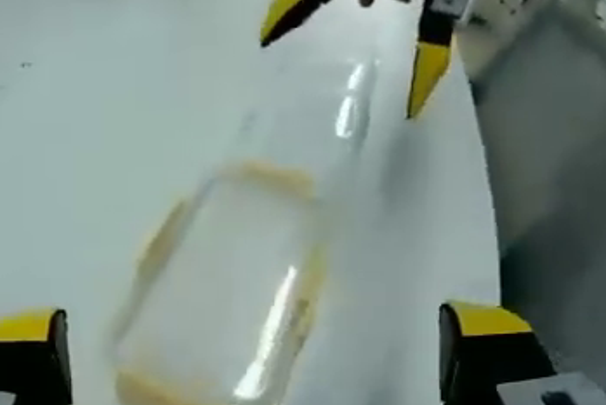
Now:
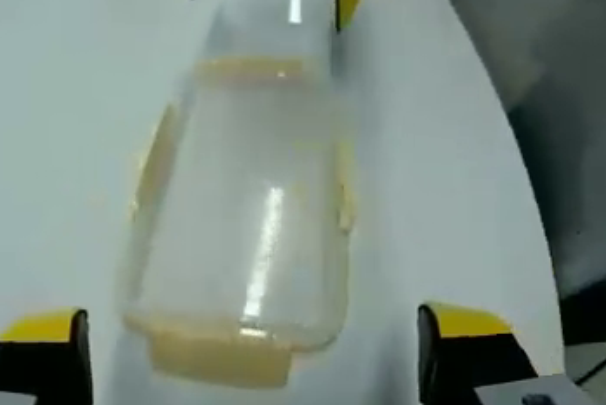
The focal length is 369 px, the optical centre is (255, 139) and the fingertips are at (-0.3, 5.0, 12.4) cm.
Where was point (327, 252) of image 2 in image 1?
[281, 349]
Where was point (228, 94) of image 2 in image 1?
[241, 197]
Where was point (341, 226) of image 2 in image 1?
[297, 333]
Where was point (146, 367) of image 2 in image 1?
[110, 397]
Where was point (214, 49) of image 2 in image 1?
[245, 148]
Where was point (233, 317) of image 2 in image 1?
[188, 378]
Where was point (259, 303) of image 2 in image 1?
[214, 373]
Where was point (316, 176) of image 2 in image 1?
[292, 286]
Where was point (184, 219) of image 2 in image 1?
[172, 295]
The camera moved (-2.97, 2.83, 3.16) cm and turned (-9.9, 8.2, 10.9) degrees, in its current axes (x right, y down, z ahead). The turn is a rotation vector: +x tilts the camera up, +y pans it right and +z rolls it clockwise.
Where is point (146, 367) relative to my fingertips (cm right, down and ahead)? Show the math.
Same point in image 1: (110, 397)
Lens distortion: too large to triangulate
Depth ≈ 14.2 cm
Right of the camera ≈ -5.1 cm
Down from the camera ≈ 10.6 cm
From the fingertips = (right, down, depth) - fingertips = (-5.1, 10.6, 14.2) - (-0.3, 5.0, 12.4) = (-4.8, 5.6, 1.8) cm
Is that point where the fingertips would close? no
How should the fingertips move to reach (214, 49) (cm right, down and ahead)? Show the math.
Same point in image 1: (245, 148)
Lens distortion: small
Corrected for the turn = (245, 148) rotated by (9.9, -8.2, -10.9) degrees = (187, 91)
Parallax in y = 91 - 49 = 42 px
Pixels from centre = 91 - 139 = -48 px
Depth = (focal length · move down - pixels from centre · move ahead) / parallax = (369 · 2.83 - (-48) · 3.16) / 42 = (1044.27 - (-151.68)) / 42 = 1195.95 / 42 = 28.5 cm
Right of the camera ≈ -3.3 cm
Down from the camera ≈ -7.2 cm
From the fingertips = (right, down, depth) - fingertips = (-3.3, -7.2, 28.5) - (-0.3, 5.0, 12.4) = (-3.0, -12.2, 16.1) cm
Is that point where the fingertips would close? no
